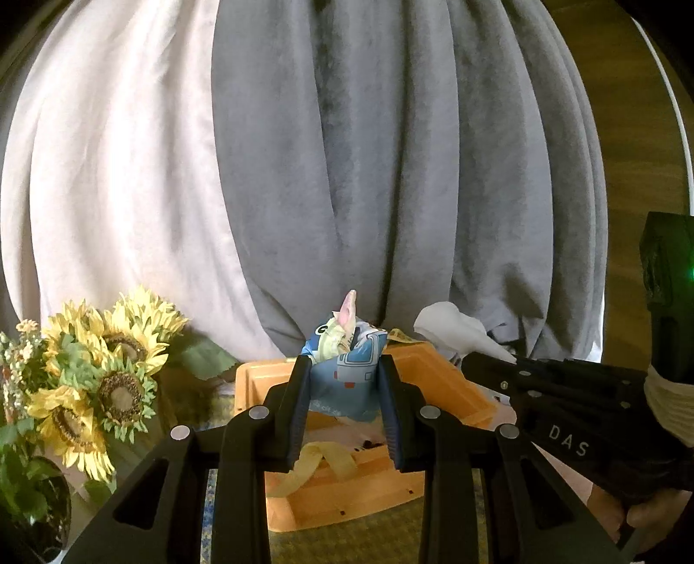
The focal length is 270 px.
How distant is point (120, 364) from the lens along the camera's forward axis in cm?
16.6

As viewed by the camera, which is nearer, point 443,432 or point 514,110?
point 443,432

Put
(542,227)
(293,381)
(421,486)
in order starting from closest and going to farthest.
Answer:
(293,381), (421,486), (542,227)

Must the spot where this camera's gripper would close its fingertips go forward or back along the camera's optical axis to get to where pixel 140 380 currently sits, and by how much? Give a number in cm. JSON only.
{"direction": "forward", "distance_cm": 4.2}

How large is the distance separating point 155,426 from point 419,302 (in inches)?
15.86

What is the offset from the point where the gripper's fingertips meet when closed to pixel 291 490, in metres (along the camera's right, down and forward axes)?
(-0.044, 0.133, 0.050)

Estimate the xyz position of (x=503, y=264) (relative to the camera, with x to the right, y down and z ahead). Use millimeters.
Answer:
(267, -50, 384)

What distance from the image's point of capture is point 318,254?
332mm

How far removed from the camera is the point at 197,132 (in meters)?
0.296

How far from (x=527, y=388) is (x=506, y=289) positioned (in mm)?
380

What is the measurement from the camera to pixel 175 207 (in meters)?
0.288

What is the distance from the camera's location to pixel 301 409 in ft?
0.287

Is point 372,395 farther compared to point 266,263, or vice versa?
point 266,263

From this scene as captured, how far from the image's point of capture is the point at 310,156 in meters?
0.282

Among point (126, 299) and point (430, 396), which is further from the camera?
point (430, 396)

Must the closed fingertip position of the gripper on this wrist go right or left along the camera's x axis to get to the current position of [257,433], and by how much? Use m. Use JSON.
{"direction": "left", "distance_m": 0.025}

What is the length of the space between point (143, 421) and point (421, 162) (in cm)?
42.7

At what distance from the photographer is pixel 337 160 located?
12.15 inches

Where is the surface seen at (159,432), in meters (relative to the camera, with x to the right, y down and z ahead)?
(-0.219, 0.164, 0.229)

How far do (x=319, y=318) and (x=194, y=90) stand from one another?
15.98 inches

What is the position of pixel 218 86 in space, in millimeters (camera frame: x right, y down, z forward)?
(-180, -300, 263)

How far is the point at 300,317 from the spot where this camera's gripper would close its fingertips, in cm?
25.6

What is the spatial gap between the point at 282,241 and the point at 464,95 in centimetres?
39.8

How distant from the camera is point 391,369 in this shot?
0.342 ft

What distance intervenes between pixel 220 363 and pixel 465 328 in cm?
31.5

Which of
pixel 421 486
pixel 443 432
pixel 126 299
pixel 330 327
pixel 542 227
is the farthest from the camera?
pixel 542 227

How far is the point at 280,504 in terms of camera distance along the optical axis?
202 mm
